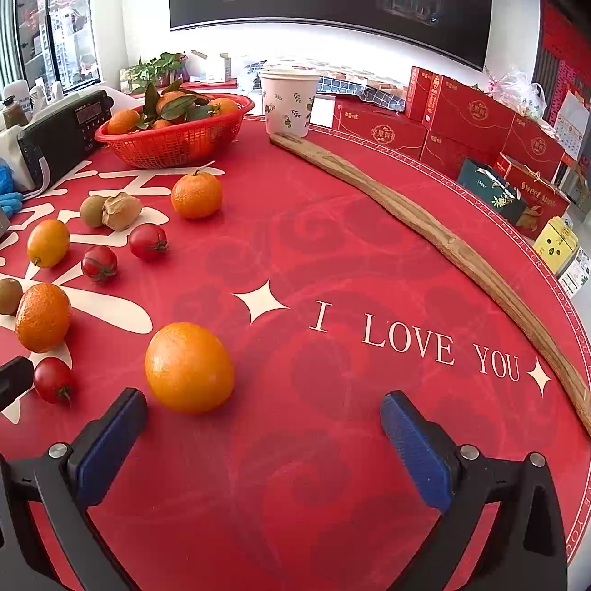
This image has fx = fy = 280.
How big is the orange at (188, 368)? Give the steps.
Actual size ≈ 3.6 cm
Endpoints: (166, 325), (209, 410)
Size in the image = sqrt((209 - 166)^2 + (410 - 325)^2) = 95 px
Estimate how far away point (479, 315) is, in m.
0.142
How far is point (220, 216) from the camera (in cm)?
19.1
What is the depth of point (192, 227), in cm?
18.4
